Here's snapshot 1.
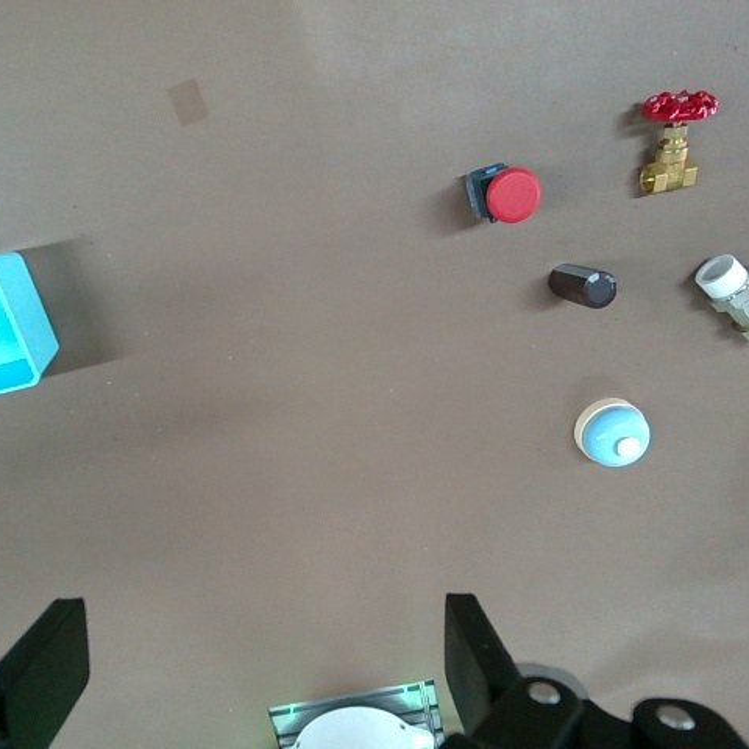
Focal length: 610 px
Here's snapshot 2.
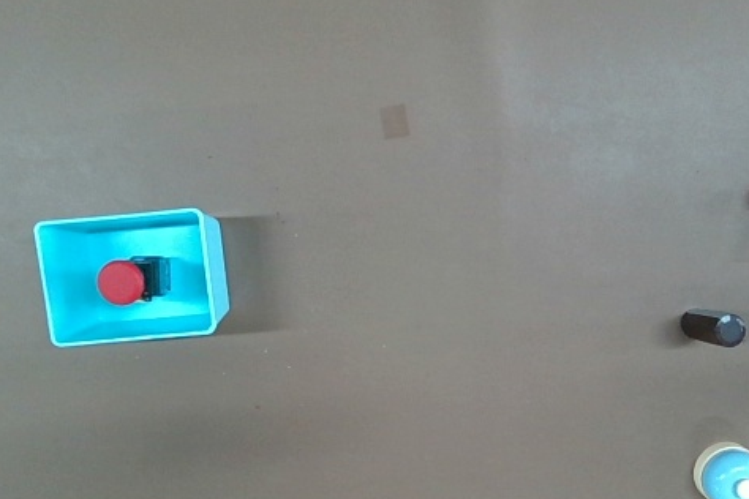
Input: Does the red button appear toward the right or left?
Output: left
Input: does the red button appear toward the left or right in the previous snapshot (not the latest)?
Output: right
